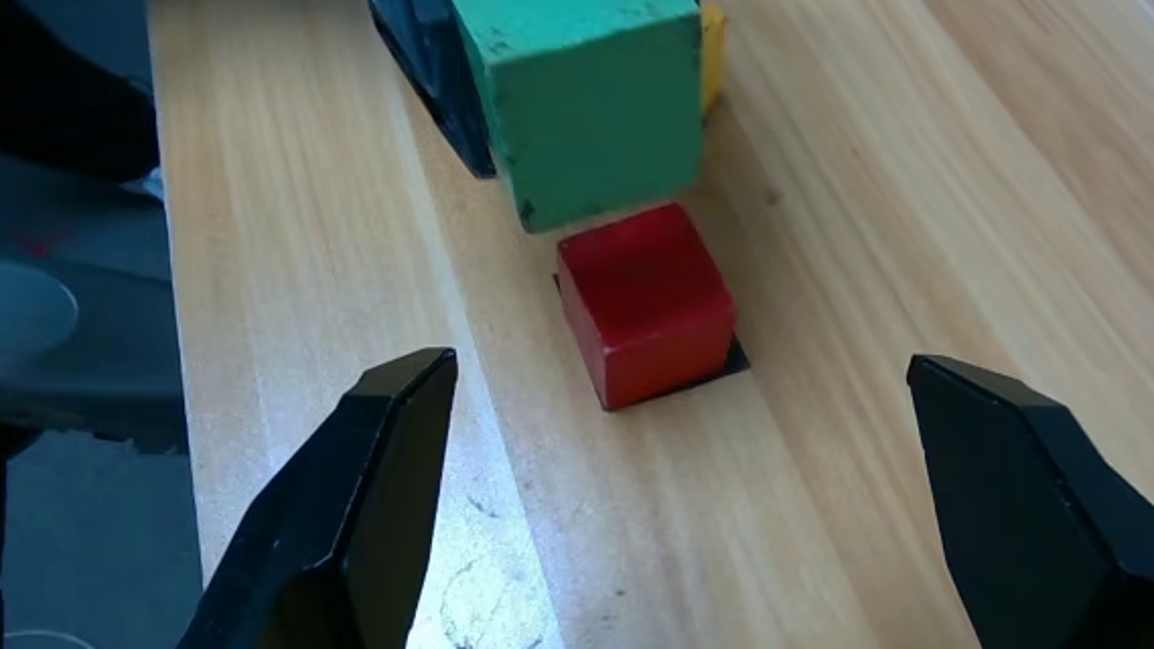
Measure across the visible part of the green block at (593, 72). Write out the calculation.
Real size: about 4.2 cm
Endpoints: (484, 102), (699, 44)
Size in the image = sqrt((699 - 484)^2 + (102 - 44)^2) = 223 px
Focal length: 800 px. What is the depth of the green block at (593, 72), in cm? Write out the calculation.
Distance = focal length * real size / size in the image = 800 * 4.2 / 223 = 15.1 cm
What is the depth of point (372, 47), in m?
0.318
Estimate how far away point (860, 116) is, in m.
0.301
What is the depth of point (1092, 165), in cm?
28.9
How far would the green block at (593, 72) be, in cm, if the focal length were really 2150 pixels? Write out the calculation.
Distance = focal length * real size / size in the image = 2150 * 4.2 / 223 = 40.5 cm
